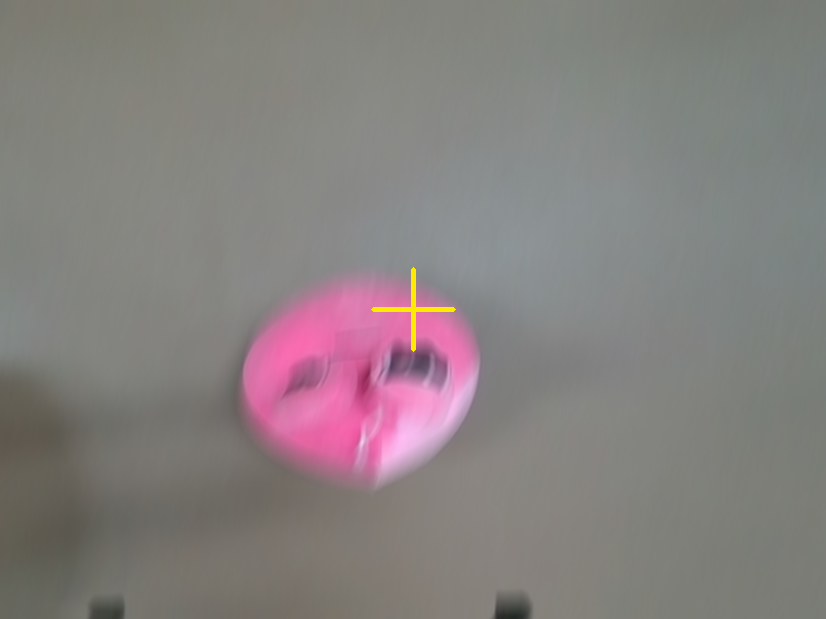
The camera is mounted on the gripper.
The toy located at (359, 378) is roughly 178 mm across.
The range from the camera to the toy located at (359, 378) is 441 mm.
